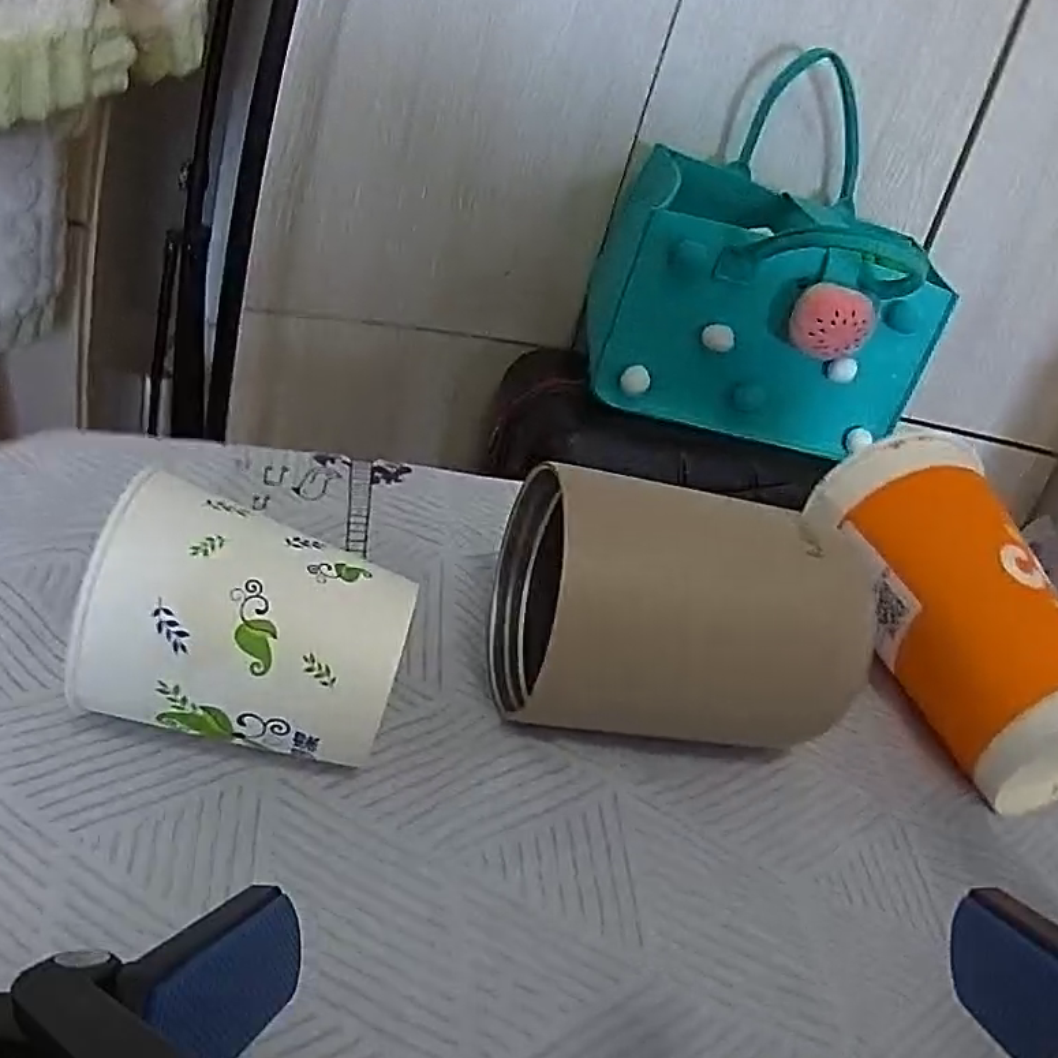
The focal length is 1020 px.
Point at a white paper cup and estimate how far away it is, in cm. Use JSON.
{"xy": [242, 636], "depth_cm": 23.0}
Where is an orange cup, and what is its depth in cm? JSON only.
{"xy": [979, 623], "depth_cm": 33.7}
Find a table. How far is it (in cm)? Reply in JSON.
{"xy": [604, 882], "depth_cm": 26.9}
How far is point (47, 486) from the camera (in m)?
0.315
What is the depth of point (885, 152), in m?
0.927
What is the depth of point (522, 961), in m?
0.241
